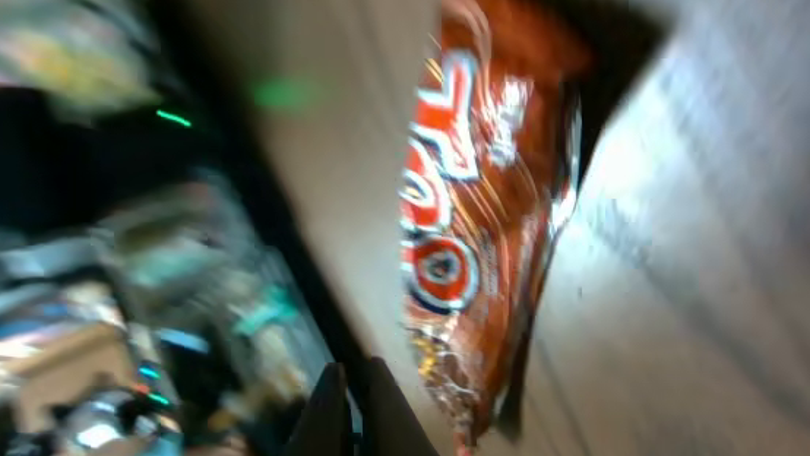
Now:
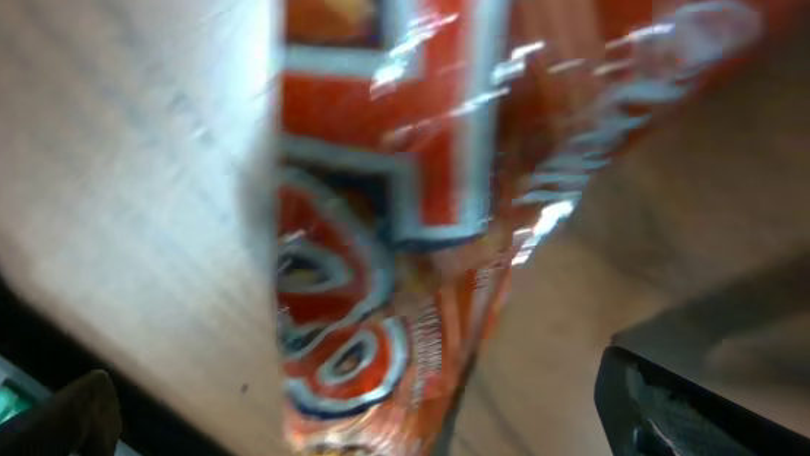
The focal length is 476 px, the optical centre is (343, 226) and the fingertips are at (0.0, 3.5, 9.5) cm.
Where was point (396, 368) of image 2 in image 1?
[470, 290]
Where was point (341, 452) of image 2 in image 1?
[430, 341]
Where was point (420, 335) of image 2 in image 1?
[487, 271]
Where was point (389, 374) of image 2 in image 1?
[466, 292]
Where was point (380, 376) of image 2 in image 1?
[460, 291]
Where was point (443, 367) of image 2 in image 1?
[502, 305]
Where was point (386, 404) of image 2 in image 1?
[463, 315]
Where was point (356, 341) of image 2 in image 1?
[445, 255]
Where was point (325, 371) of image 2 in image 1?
[425, 267]
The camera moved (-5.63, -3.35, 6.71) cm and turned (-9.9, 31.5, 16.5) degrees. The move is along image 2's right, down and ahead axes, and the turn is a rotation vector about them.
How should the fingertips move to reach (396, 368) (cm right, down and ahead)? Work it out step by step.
Match in image 1: (470, 290)
Lens distortion: small
Corrected for the turn = (470, 290) rotated by (9.9, -31.5, -16.5) degrees = (205, 206)
Shift in x = 205 - 396 = -191 px
Pixels from centre = 205 - 343 = -138 px
Depth = (focal length · move right - pixels from centre · move ahead) / shift = (476 · (-5.63) - (-138) · 6.71) / (-191) = (-2679.88 - (-925.98)) / (-191) = -1753.9 / (-191) = 9.2 cm
Right of the camera = (x - centre x) · depth / focal length = (396 - 343) · 9.2 / 476 = 1.0 cm
Down from the camera = (y - centre y) · depth / focal length = (368 - 226) · 9.2 / 476 = 2.7 cm
From the fingertips = (right, down, depth) - fingertips = (1.0, 2.7, 9.2) - (0.0, 3.5, 9.5) = (1.0, -0.8, -0.3) cm
Between the fingers? yes
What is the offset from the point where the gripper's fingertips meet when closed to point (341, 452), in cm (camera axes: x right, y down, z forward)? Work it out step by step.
Match in image 1: (430, 341)
Lens distortion: small
Corrected for the turn = (430, 341) rotated by (9.9, -31.5, -16.5) degrees = (182, 268)
Shift in y = 268 - 452 = -184 px
Pixels from centre = 268 - 226 = 42 px
Depth = (focal length · move down - pixels from centre · move ahead) / shift = (476 · (-3.35) - 42 · 6.71) / (-184) = (-1594.6 - 281.82) / (-184) = -1876.42 / (-184) = 10.2 cm
Right of the camera = (x - centre x) · depth / focal length = (341 - 343) · 10.2 / 476 = 0.0 cm
Down from the camera = (y - centre y) · depth / focal length = (452 - 226) · 10.2 / 476 = 4.8 cm
From the fingertips = (right, down, depth) - fingertips = (0.0, 4.8, 10.2) - (0.0, 3.5, 9.5) = (0.0, 1.3, 0.7) cm
Between the fingers? maybe
